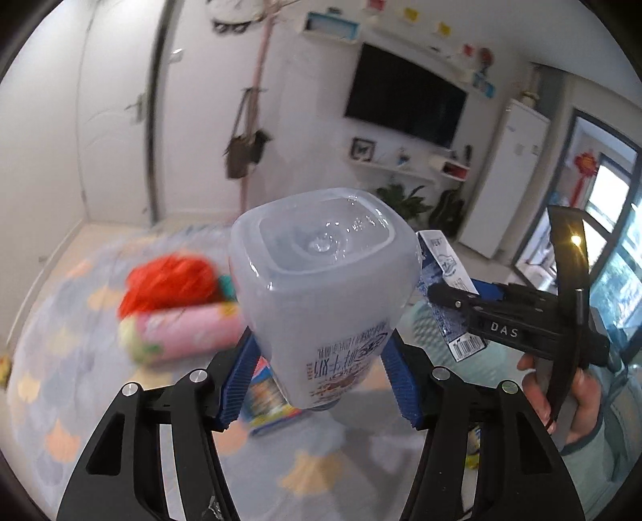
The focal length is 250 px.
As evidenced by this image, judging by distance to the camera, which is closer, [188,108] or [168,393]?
[168,393]

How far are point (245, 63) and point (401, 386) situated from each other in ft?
5.817

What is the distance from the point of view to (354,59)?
125.4 centimetres

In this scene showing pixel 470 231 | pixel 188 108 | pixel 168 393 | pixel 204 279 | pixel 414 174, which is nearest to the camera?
pixel 168 393

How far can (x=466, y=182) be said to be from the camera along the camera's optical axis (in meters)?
2.140

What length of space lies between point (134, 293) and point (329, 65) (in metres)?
1.750

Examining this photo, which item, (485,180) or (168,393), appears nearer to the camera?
(168,393)

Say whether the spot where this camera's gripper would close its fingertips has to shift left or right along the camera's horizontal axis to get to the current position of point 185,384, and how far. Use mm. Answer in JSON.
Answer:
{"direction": "left", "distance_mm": 46}

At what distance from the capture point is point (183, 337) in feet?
0.677

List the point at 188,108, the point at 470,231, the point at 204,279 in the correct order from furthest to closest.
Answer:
the point at 470,231
the point at 188,108
the point at 204,279

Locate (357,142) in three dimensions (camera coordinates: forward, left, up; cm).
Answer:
(169.1, -28.1, 93.2)

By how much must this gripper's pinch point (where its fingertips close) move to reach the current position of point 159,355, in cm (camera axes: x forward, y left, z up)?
(6.0, 15.6, -5.3)

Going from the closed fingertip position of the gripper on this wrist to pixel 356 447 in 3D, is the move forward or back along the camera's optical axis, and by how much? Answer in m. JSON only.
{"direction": "forward", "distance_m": 0.070}

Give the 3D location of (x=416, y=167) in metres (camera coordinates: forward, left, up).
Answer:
(1.933, -0.839, 0.859)

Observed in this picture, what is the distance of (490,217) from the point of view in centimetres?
199.3

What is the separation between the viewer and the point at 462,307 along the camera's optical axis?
0.586 ft

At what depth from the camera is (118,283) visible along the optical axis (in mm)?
270

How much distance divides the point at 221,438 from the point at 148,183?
1817 mm

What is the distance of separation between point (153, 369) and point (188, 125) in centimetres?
168.3

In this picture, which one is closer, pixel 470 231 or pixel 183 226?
pixel 183 226

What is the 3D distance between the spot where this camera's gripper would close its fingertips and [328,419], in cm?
15.6

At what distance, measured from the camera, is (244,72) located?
3.833 ft

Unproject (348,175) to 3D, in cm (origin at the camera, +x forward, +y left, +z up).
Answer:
(186.6, -22.1, 71.1)

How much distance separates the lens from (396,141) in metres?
1.749

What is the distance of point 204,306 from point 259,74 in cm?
141.6

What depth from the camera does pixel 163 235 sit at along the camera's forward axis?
37.7 centimetres
